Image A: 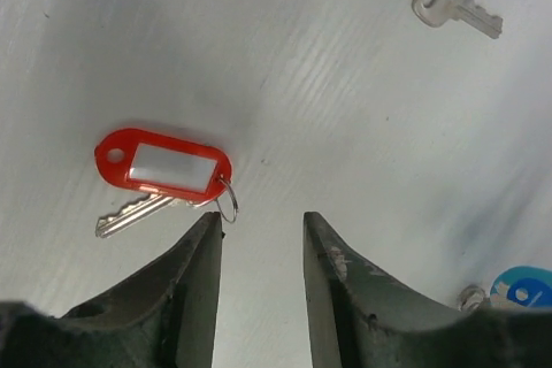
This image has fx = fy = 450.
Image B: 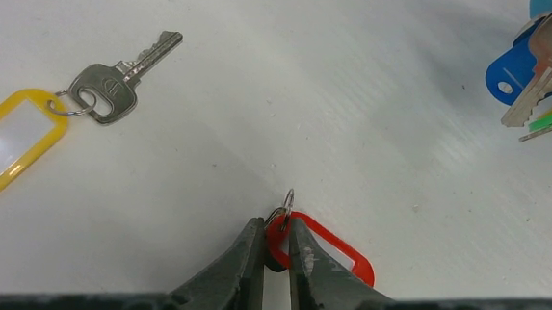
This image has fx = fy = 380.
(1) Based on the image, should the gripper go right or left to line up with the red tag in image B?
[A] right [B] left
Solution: [A] right
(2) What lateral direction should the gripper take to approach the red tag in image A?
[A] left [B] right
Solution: [A] left
